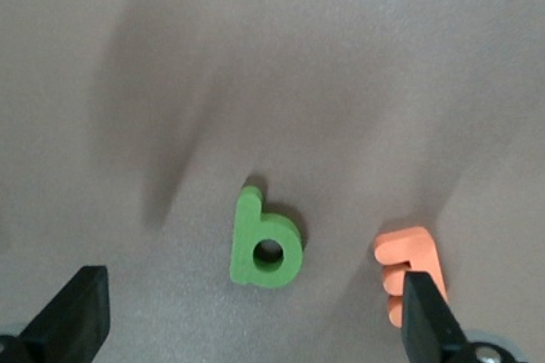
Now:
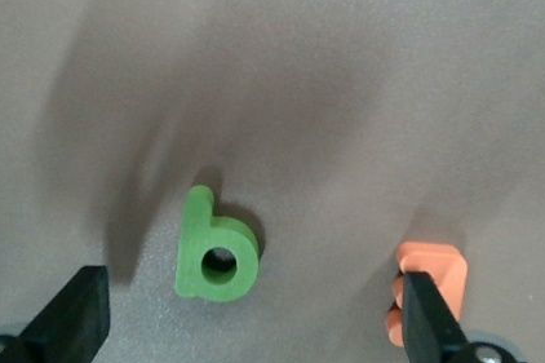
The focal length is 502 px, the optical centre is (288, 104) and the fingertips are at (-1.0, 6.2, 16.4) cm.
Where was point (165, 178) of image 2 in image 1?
[211, 169]
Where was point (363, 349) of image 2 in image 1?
[371, 332]
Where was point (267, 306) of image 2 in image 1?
[310, 294]
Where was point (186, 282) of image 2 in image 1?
[240, 271]
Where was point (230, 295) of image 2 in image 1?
[277, 282]
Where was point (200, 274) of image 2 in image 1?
[252, 263]
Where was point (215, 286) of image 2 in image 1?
[264, 274]
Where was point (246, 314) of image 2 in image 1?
[291, 301]
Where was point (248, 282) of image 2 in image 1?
[293, 271]
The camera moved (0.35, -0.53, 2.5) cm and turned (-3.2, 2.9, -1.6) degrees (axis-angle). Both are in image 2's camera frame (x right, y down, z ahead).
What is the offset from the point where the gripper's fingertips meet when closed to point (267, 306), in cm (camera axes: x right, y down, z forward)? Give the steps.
In image 1: (310, 294)
Lens distortion: small
Without the rotation = (310, 294) rotated by (3.2, -2.9, 1.6) degrees = (280, 263)
Shift in y = 263 - 306 = -43 px
Pixels from centre = 263 - 104 = 159 px
Depth = (focal length * move down - pixels from centre * move ahead) / shift = (502 * (-0.53) - 159 * 2.5) / (-43) = (-266.06 - 397.5) / (-43) = -663.56 / (-43) = 15.4 cm
Right of the camera = (x - centre x) * depth / focal length = (267 - 288) * 15.4 / 502 = -0.6 cm
Down from the camera = (y - centre y) * depth / focal length = (306 - 104) * 15.4 / 502 = 6.2 cm
From the fingertips = (right, down, depth) - fingertips = (-0.6, 6.2, 15.4) - (-1.0, 6.2, 16.4) = (0.4, 0.0, -1.0) cm
Between the fingers? yes
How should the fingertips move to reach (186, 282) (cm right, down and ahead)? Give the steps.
In image 1: (240, 271)
Lens distortion: small
Without the rotation = (240, 271) rotated by (3.2, -2.9, 1.6) degrees = (211, 240)
Shift in y = 240 - 282 = -42 px
Pixels from centre = 240 - 104 = 136 px
Depth = (focal length * move down - pixels from centre * move ahead) / shift = (502 * (-0.53) - 136 * 2.5) / (-42) = (-266.06 - 340) / (-42) = -606.06 / (-42) = 14.4 cm
Right of the camera = (x - centre x) * depth / focal length = (186 - 288) * 14.4 / 502 = -2.9 cm
Down from the camera = (y - centre y) * depth / focal length = (282 - 104) * 14.4 / 502 = 5.1 cm
From the fingertips = (right, down, depth) - fingertips = (-2.9, 5.1, 14.4) - (-1.0, 6.2, 16.4) = (-1.9, -1.1, -2.0) cm
Between the fingers? maybe
